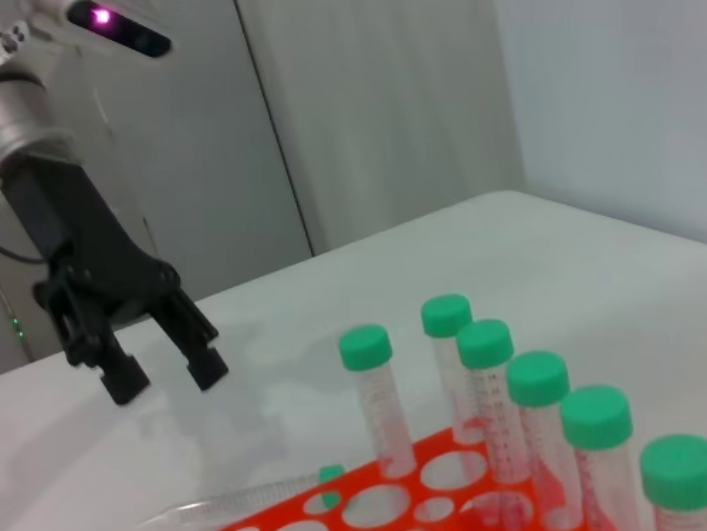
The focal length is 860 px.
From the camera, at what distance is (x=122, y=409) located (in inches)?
24.81

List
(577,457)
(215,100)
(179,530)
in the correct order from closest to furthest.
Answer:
(577,457)
(179,530)
(215,100)

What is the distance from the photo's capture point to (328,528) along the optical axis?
37.2 cm

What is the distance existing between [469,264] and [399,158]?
27.39 inches

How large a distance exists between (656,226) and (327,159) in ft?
3.441

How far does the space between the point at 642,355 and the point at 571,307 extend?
0.093m

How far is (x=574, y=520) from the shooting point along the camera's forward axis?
311mm

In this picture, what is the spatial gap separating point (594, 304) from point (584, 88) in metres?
0.211

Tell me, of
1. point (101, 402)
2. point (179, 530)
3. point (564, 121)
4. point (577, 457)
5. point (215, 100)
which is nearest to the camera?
point (577, 457)

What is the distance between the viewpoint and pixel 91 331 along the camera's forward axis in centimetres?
44.5

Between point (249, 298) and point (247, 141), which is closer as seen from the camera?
point (249, 298)

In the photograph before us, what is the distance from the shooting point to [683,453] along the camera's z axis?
0.226 m

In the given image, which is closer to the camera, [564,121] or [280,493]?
[280,493]

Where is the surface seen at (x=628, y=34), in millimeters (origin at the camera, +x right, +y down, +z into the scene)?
(207, -174, 644)

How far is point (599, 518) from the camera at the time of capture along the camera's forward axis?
27.7cm

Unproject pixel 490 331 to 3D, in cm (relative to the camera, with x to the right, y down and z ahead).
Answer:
(5.2, 2.5, 32.5)

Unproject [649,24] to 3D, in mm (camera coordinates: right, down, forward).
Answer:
(214, -174, 619)

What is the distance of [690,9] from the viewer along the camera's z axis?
577 mm

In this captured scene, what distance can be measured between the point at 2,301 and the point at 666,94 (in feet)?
4.893

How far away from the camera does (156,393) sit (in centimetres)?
64.0

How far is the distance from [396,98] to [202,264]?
0.701 metres

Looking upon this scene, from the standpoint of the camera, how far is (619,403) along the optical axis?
25.2 cm

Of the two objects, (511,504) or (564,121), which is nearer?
(511,504)
